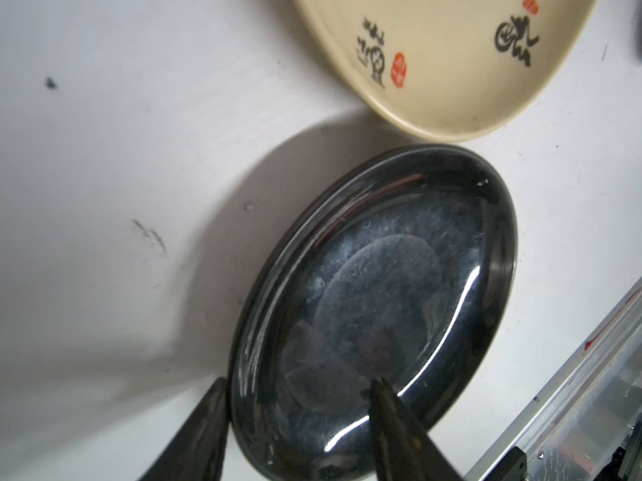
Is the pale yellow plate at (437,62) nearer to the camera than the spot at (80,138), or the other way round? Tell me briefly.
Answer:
The spot at (80,138) is closer to the camera.
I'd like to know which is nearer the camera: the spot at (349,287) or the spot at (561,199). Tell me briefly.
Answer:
The spot at (349,287), it seems.
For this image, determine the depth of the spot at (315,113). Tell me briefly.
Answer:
The depth is 8.6 centimeters.
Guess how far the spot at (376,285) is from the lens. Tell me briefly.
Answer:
I'd say 11.7 centimeters.
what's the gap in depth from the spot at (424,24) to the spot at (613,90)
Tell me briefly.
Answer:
8.5 centimeters, approximately.
